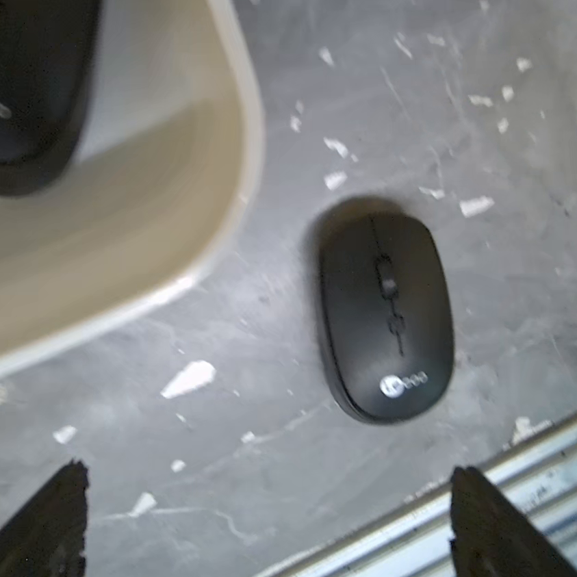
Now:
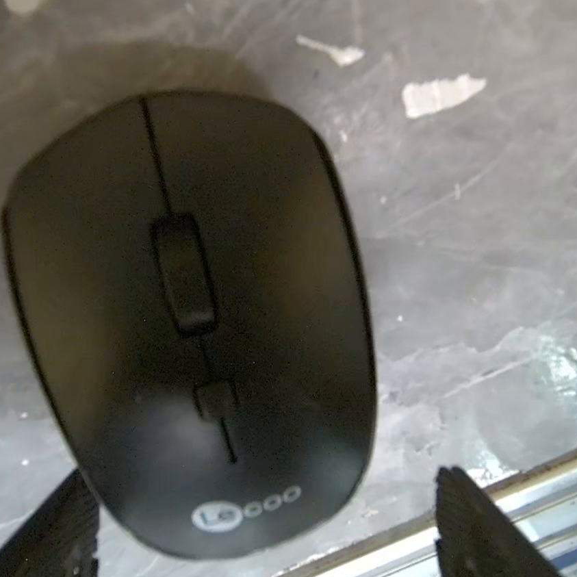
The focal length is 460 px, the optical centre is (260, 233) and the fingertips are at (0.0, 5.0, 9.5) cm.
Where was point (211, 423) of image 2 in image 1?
[394, 334]
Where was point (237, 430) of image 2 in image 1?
[404, 339]
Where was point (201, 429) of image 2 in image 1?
[390, 338]
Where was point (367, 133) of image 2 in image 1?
[446, 223]
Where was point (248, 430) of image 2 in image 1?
[408, 341]
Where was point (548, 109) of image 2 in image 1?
[521, 209]
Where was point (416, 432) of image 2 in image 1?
[484, 385]
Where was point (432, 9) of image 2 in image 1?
[469, 175]
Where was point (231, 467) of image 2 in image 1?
[400, 358]
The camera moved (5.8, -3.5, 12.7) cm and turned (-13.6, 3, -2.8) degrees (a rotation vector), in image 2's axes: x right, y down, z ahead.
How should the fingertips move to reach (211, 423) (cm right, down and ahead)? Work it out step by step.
Match in image 1: (394, 334)
Lens distortion: small
Corrected for the turn = (394, 334) rotated by (13.6, -3, 2.8) degrees = (363, 228)
Parallax in y = 228 - 423 = -195 px
Pixels from centre = 228 - 233 = -5 px
Depth = (focal length * move down - pixels from centre * move ahead) / parallax = (460 * (-3.5) - (-5) * 12.7) / (-195) = (-1610 - (-63.5)) / (-195) = -1546.5 / (-195) = 7.9 cm
Right of the camera ~ -0.8 cm
Down from the camera ~ 3.1 cm
From the fingertips = (right, down, depth) - fingertips = (-0.8, 3.1, 7.9) - (0.0, 5.0, 9.5) = (-0.8, -1.9, -1.6) cm
Is that point where the fingertips would close? no
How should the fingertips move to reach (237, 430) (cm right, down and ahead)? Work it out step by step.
Match in image 1: (404, 339)
Lens distortion: small
Corrected for the turn = (404, 339) rotated by (13.6, -3, 2.8) degrees = (372, 233)
Parallax in y = 233 - 430 = -197 px
Pixels from centre = 233 - 233 = 0 px
Depth = (focal length * move down - pixels from centre * move ahead) / parallax = (460 * (-3.5) - 0 * 12.7) / (-197) = (-1610 - 0) / (-197) = -1610 / (-197) = 8.2 cm
Right of the camera ~ -0.4 cm
Down from the camera ~ 3.3 cm
From the fingertips = (right, down, depth) - fingertips = (-0.4, 3.3, 8.2) - (0.0, 5.0, 9.5) = (-0.4, -1.7, -1.3) cm
Is that point where the fingertips would close? no
